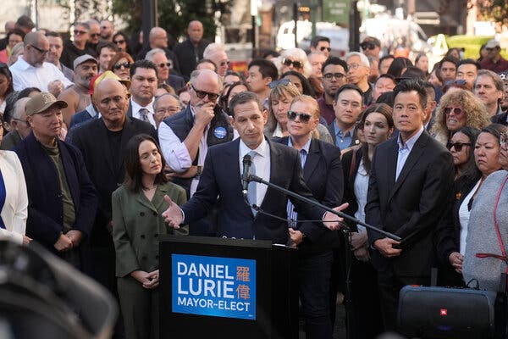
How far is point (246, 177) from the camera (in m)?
6.461
